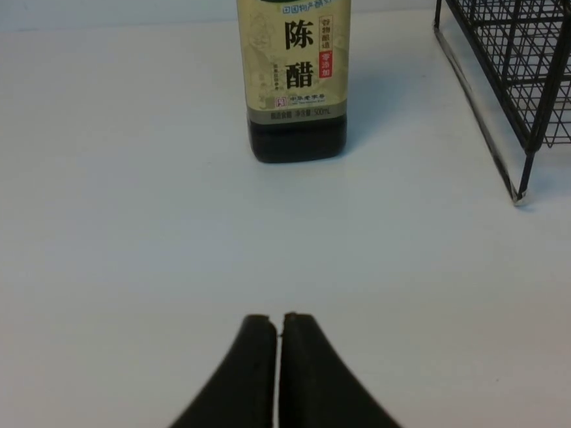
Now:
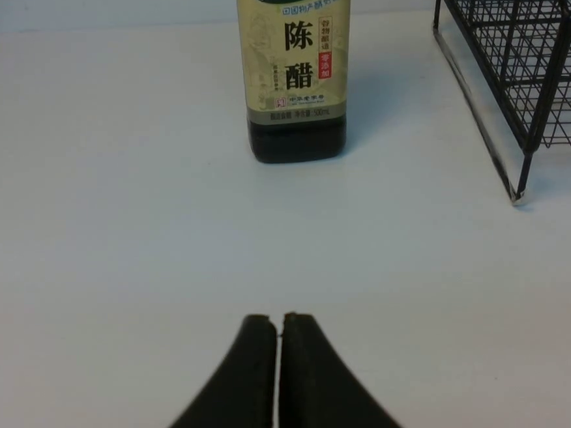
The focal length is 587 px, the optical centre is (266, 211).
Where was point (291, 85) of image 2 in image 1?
[292, 84]
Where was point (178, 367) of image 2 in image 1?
[177, 369]
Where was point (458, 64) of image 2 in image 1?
[459, 63]
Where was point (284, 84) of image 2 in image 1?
[284, 83]
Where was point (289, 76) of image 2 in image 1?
[290, 75]
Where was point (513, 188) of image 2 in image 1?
[514, 188]
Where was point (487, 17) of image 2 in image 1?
[488, 16]
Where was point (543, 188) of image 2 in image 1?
[544, 188]
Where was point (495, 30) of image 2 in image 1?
[497, 29]
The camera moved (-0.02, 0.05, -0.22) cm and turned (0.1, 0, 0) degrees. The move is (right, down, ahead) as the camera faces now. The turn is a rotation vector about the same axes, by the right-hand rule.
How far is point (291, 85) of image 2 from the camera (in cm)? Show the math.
Match in image 1: (292, 84)
Lens distortion: small
Corrected for the turn = (292, 84) rotated by (-0.1, 0, 0) degrees = (292, 85)
Parallax in x = 292 − 291 = 1 px, too small to triangulate
Estimated depth ≈ 35.8 cm
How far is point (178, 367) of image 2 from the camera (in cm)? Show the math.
Match in image 1: (177, 369)
Lens distortion: small
Corrected for the turn = (177, 369) rotated by (-0.1, 0, 0) degrees = (177, 370)
Parallax in y = 370 − 367 = 3 px, too small to triangulate
Estimated depth ≈ 28.0 cm
